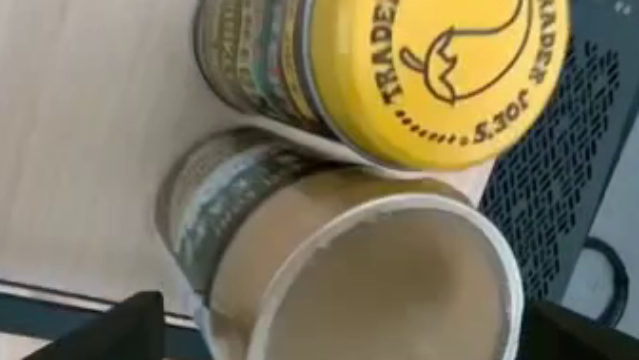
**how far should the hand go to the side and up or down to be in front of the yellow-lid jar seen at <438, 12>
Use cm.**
1.3 centimeters to the right and 5.2 centimeters up.

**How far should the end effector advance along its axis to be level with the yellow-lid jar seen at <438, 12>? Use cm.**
Approx. 0.6 centimeters.

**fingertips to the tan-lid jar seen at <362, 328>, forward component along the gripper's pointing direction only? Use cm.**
Approx. 0.7 centimeters.

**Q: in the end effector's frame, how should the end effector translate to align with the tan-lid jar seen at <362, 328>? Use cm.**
0.4 centimeters to the right and 0.5 centimeters down.

